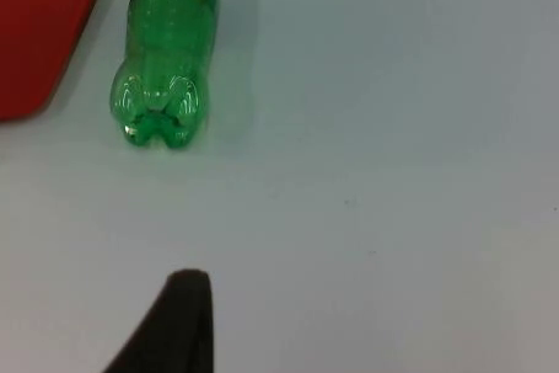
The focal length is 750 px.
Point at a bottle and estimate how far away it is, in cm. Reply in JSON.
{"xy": [160, 86], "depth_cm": 46.2}
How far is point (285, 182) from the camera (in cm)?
47.1
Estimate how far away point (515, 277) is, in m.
0.428
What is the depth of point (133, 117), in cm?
46.6
